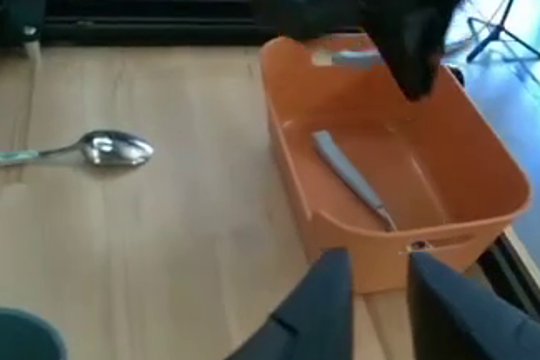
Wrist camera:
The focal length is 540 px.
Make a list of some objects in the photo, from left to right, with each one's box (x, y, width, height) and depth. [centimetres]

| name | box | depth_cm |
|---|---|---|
| orange plastic bin | [260, 37, 270, 256] | 41.6 |
| grey handled utensil | [312, 130, 85, 102] | 43.6 |

